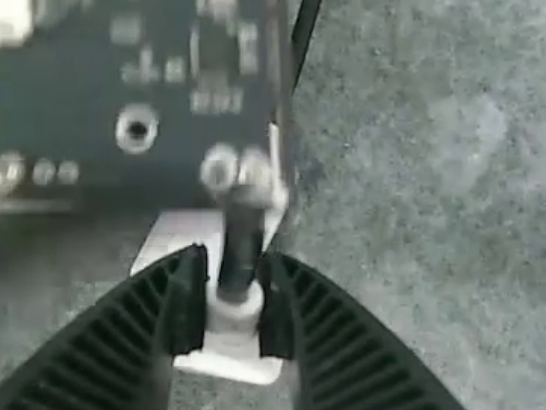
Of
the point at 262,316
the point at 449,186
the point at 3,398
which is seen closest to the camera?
the point at 3,398

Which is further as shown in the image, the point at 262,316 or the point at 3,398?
the point at 262,316

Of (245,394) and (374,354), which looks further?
(245,394)

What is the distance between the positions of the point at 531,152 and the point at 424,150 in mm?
30

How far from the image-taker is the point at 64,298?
0.208m

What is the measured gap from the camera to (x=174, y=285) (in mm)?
112

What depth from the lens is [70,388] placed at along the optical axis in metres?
0.092

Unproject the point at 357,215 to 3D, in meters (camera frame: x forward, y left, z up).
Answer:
(0.197, -0.024, -0.003)

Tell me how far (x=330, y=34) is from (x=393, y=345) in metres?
0.119

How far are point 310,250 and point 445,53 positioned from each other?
0.069 metres

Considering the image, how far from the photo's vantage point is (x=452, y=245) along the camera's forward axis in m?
0.194

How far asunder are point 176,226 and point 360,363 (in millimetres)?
97

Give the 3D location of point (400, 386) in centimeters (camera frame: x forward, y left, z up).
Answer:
(9.4, -1.7, -2.4)

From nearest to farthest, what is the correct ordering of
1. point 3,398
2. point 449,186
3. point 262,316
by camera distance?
point 3,398, point 262,316, point 449,186

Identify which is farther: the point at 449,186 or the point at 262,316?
the point at 449,186

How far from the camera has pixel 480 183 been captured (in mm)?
193

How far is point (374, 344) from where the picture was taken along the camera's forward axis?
4.03 inches

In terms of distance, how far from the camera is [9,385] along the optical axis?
91mm

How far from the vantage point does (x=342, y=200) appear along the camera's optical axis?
7.77 inches

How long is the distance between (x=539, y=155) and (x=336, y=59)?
63mm

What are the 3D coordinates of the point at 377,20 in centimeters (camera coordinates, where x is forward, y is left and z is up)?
(19.5, -3.0, 5.4)

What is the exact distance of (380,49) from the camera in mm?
195
